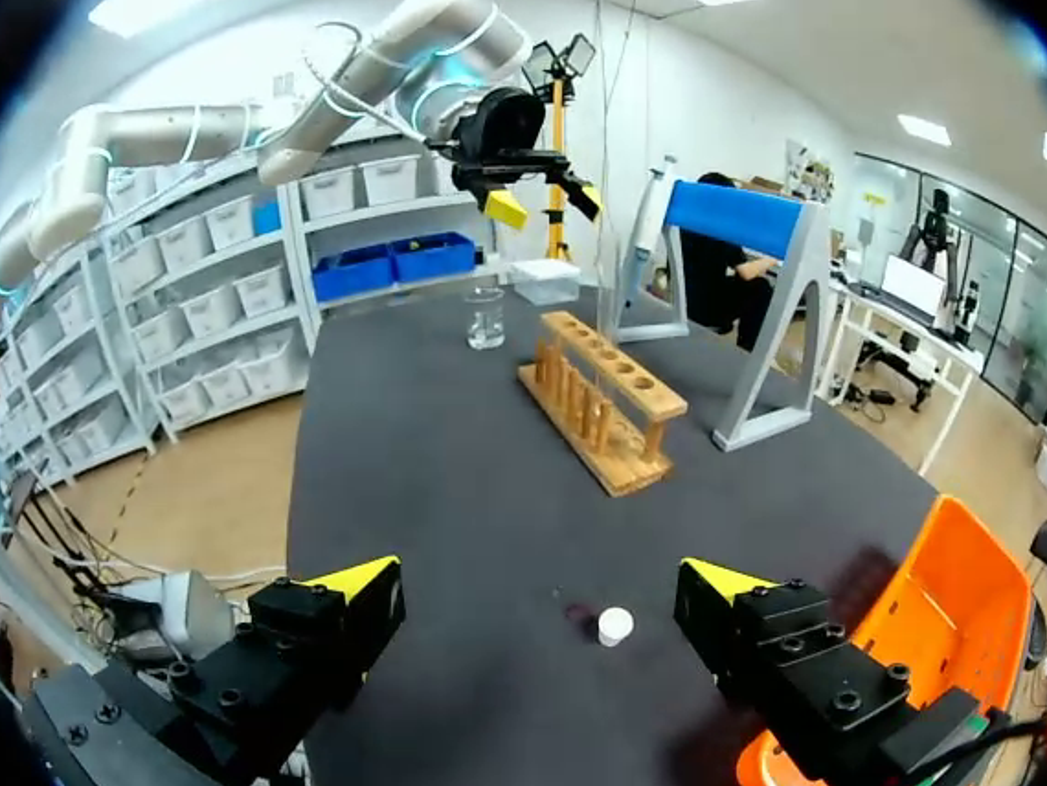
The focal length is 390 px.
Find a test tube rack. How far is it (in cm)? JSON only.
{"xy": [621, 456], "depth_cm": 36.7}
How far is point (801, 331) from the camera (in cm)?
278.2
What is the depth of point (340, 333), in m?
0.684
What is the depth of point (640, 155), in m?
2.377
